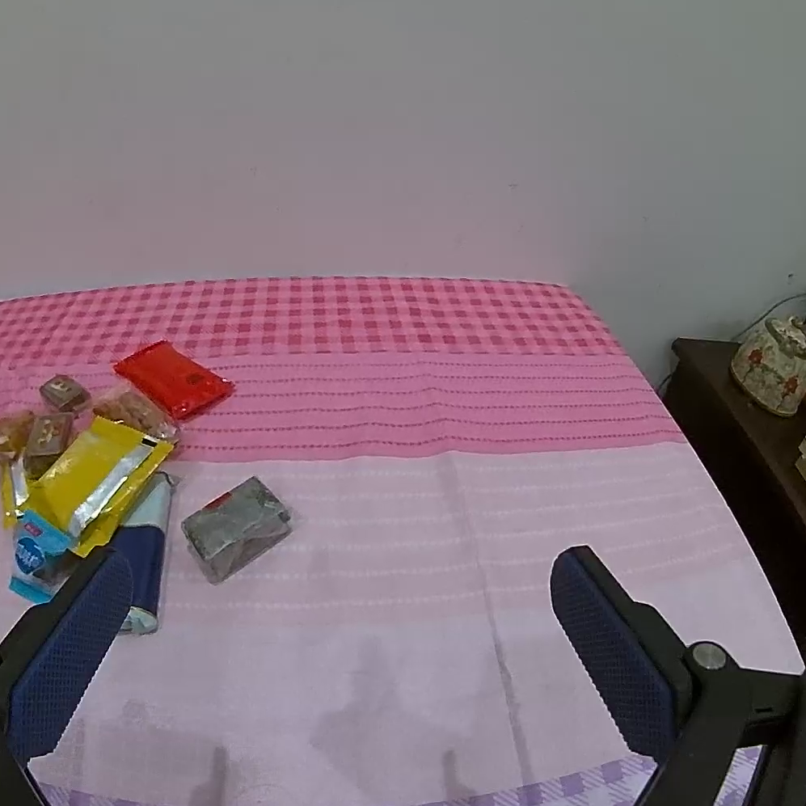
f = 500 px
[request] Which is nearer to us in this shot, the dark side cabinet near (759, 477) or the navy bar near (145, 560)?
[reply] That's the navy bar.
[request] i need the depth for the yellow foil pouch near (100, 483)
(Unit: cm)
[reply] Depth: 29.4 cm.
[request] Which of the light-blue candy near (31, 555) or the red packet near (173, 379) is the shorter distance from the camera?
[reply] I'd say the light-blue candy.
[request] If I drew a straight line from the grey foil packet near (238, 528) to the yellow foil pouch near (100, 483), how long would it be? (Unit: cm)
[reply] Around 9.8 cm, point to point.
